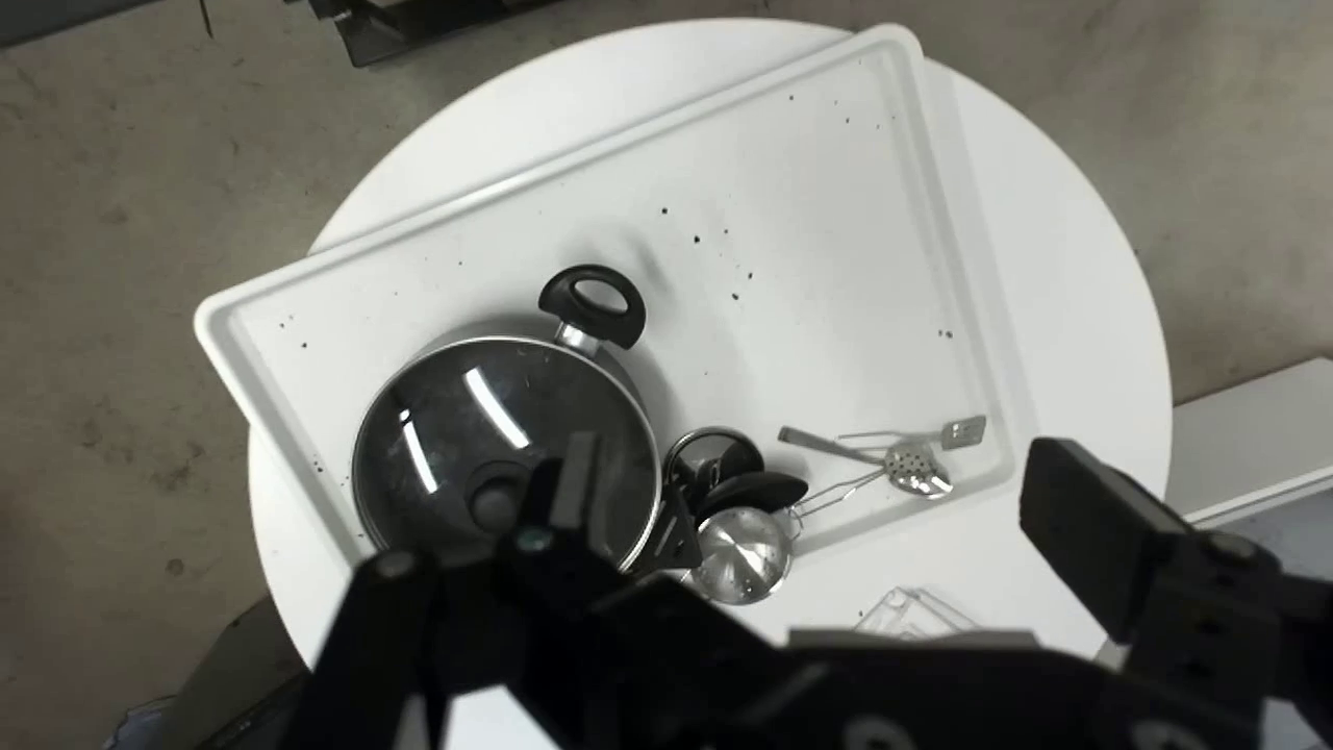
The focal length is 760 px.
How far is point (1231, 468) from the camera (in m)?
1.374
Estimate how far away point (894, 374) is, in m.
0.725
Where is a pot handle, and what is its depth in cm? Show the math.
Pixel: (562, 297)
Endpoints: (553, 277), (644, 326)
Apparent span = sqrt((644 - 553)^2 + (326 - 277)^2) = 103 px
True span ≈ 7.8 cm
Depth = focal length * true span / apparent span = 760 * 7.8 / 103 = 57.6 cm
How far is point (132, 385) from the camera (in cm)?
150.1
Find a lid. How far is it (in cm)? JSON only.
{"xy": [458, 438], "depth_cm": 64.9}
